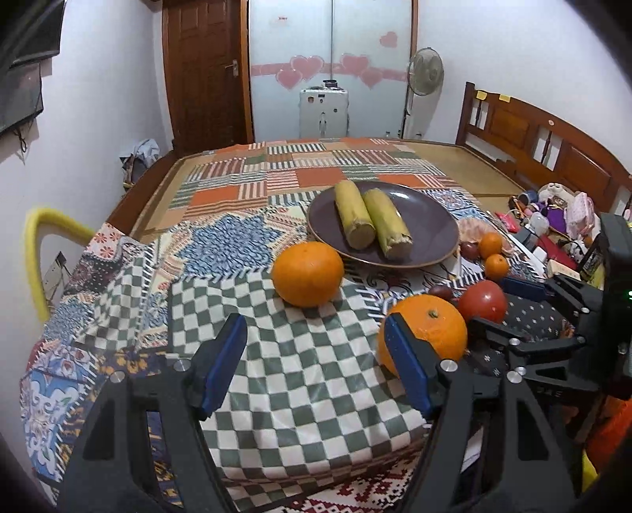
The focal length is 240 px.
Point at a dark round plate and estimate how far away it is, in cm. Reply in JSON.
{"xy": [433, 229], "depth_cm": 29.0}
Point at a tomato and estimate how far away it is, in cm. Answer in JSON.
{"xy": [484, 300], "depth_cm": 16.6}
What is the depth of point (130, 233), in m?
0.616
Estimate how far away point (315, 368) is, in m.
0.172
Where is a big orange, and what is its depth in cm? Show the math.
Pixel: (308, 271)
Opposite edges: (274, 286), (342, 263)
Span in pixels = √((342 − 274)² + (286 − 263)²) = 72 px
True span ≈ 6.1 cm
Distance = focal length × true span / span in pixels = 240 × 6.1 / 72 = 20.3 cm
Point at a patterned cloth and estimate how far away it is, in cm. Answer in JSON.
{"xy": [328, 415], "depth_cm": 14.3}
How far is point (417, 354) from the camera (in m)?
0.084
